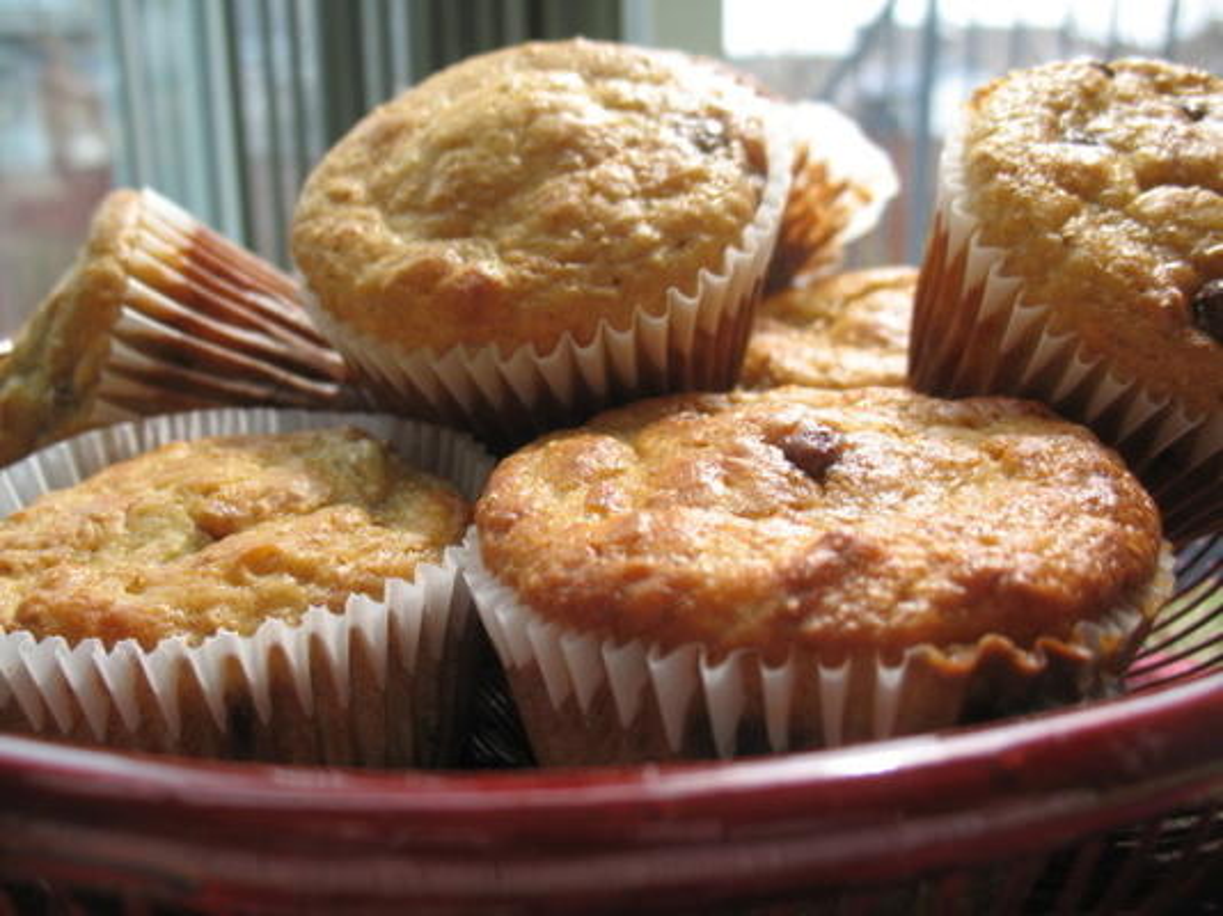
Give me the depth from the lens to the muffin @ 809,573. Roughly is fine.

roughly 18 cm

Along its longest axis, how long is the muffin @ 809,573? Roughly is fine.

roughly 7 cm

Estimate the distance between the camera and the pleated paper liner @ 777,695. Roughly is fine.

roughly 17 cm

